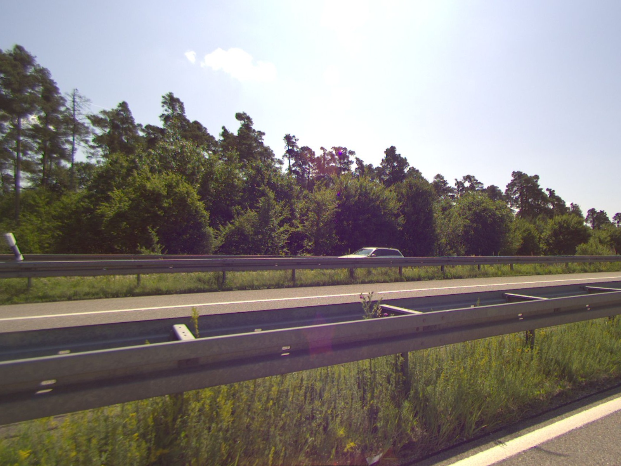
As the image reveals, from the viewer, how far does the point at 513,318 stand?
12.5 feet

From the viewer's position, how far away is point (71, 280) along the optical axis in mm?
10142

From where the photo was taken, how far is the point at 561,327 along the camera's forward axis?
4.77 m

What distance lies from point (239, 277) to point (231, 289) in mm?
1299

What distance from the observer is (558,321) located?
13.5 feet

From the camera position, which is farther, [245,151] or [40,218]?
[245,151]

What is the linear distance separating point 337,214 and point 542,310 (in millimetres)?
27817

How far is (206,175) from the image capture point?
3189cm

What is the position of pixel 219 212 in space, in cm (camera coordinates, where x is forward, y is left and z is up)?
(3543, 818, 177)

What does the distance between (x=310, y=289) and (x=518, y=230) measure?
51.7m

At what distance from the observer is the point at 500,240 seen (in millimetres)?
43877

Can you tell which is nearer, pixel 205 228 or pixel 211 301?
pixel 211 301

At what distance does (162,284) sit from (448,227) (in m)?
35.8

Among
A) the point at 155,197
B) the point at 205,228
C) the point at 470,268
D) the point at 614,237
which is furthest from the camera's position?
the point at 614,237

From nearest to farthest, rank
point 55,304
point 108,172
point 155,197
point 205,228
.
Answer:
point 55,304 < point 155,197 < point 205,228 < point 108,172

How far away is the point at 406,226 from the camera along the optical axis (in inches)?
1354

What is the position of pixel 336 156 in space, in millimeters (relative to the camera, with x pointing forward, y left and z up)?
(62324, -4357, 12022)

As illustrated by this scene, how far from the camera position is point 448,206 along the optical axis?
51.3 meters

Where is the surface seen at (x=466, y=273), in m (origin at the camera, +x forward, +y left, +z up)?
(13.31, -5.60, -1.41)

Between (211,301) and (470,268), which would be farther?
(470,268)

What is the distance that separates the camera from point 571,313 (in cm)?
422

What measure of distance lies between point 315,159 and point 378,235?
2901 centimetres

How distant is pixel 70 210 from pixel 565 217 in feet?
206
